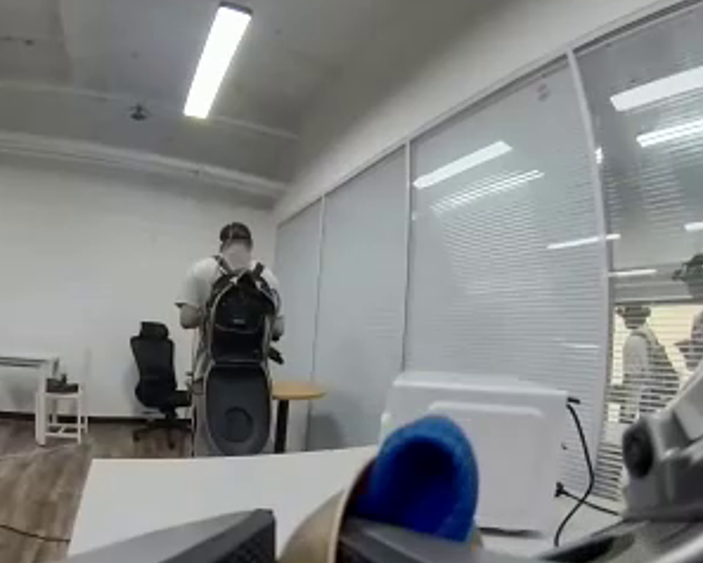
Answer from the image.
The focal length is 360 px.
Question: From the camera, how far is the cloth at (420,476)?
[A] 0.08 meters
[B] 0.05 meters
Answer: A

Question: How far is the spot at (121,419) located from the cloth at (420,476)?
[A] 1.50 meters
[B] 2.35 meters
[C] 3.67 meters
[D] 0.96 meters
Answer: C

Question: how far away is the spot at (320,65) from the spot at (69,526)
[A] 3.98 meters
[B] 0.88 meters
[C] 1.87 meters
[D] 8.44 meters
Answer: A

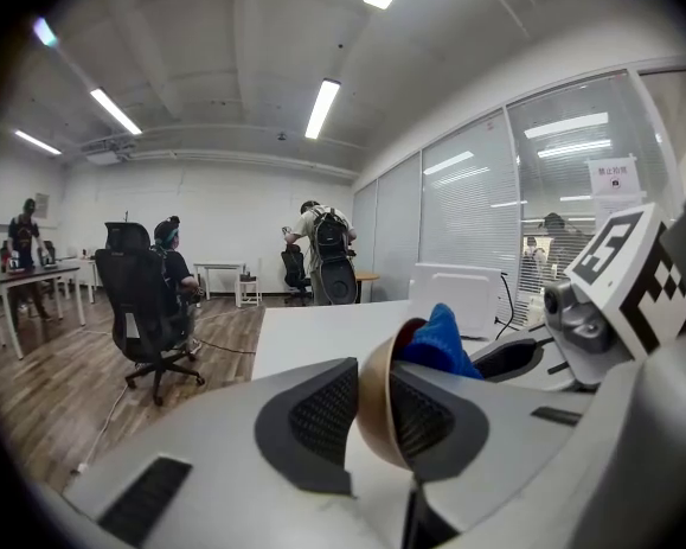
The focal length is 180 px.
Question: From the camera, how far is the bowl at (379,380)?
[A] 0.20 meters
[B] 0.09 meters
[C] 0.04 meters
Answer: B

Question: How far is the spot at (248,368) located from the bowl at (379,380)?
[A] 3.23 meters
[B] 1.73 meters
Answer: B

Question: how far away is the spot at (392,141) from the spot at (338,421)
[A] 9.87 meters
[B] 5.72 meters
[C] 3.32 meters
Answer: C

